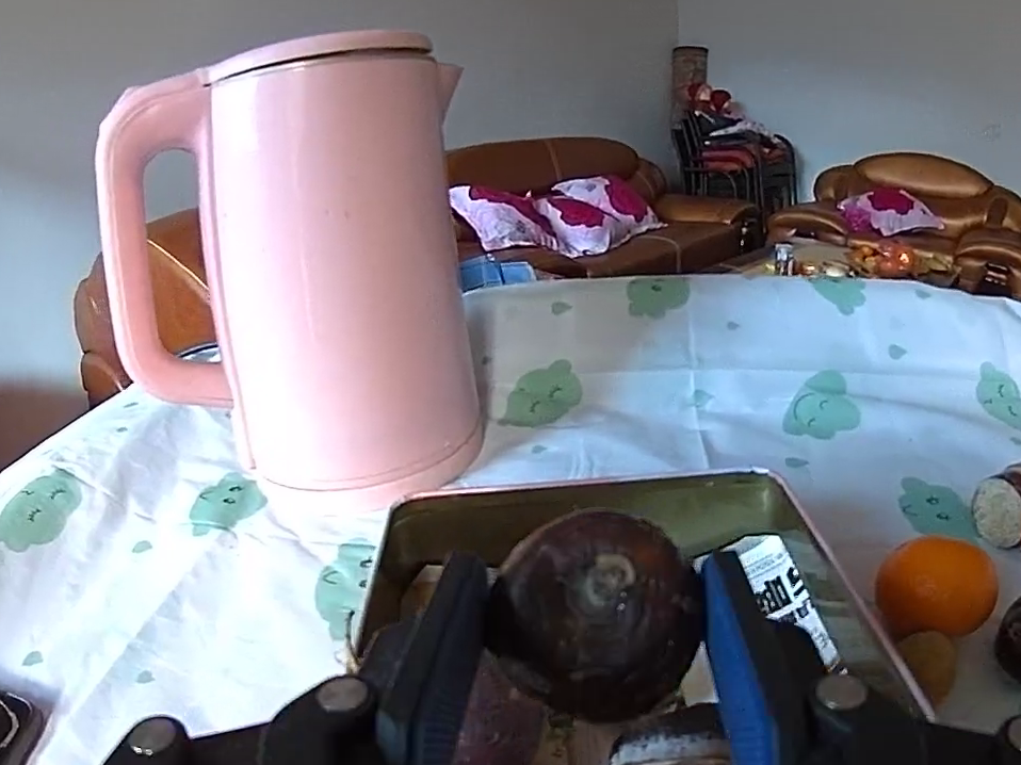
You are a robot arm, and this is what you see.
Query: Which side of the frame, left or right, holds the pink kettle?
Result: left
Query: Sweeping across the image from its left edge, which of the pink kettle or the dark brown round fruit seen at x=596, y=611 would the gripper draw level with first?
Result: the pink kettle
Query: Scanning this photo from top to bottom, which do you reach first, the pink kettle or the dark brown round fruit seen at x=596, y=611?
Result: the pink kettle
Query: Suppose a sound pulse were emitted from the camera. Which would it hit later, the dark brown round fruit seen at x=596, y=611 or the pink kettle?
Result: the pink kettle
Query: Suppose both were swapped for identical balls at the same spots. Which ball would appear larger, the dark brown round fruit seen at x=596, y=611 or the pink kettle?
Result: the dark brown round fruit
